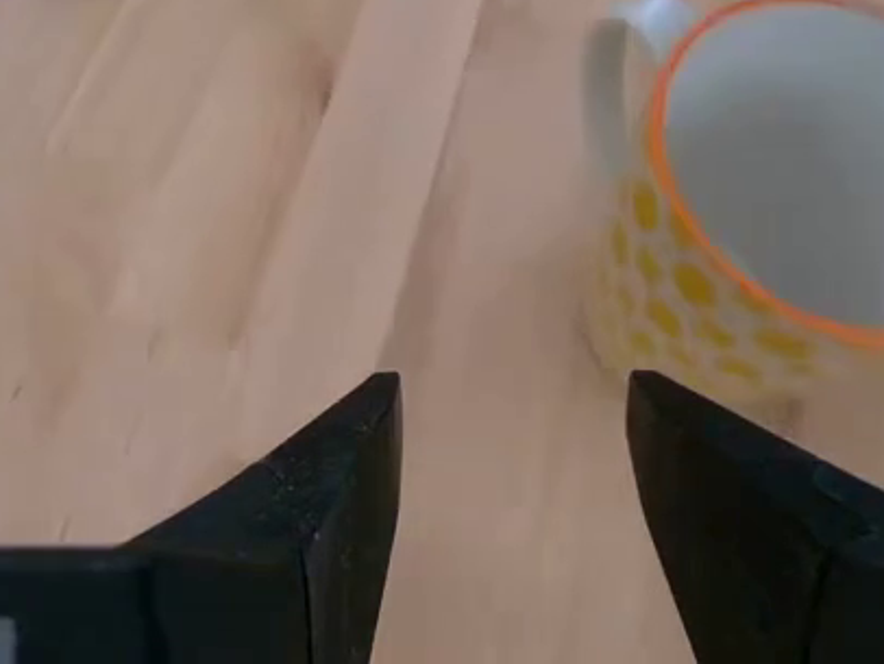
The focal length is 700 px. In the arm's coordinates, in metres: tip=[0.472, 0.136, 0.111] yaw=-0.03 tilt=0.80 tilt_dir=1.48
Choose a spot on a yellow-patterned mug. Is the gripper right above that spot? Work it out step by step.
Yellow-patterned mug: pixel (865, 140)
Where the gripper would land: (469, 495)
Gap right in the picture ~ 0.087 m
Gap up in the picture ~ 0.069 m
Picture right, in the arm's axes = (cos(yaw), sin(yaw)) = (cos(-0.03), sin(-0.03)) = (1.000, -0.030)
Picture up, in the arm's axes = (-sin(yaw), cos(yaw)) = (0.030, 1.000)
Move = gap right * picture right + gap up * picture up = 0.087 * (1.000, -0.030) + 0.069 * (0.030, 1.000) = (0.089, 0.066) m
New position = tip + move = (0.472, 0.136) + (0.089, 0.066) = (0.561, 0.202) m
Length of the move = sqrt(0.089**2 + 0.066**2) = 0.111 m
Lined up (within 0.02 m)? 0.111 >= 0.02, so no
